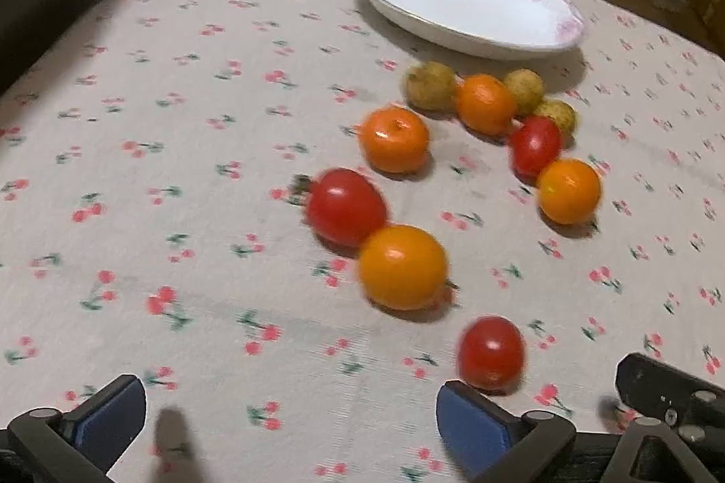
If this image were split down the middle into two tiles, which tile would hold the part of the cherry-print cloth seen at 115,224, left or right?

left

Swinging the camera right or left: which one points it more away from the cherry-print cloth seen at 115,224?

right

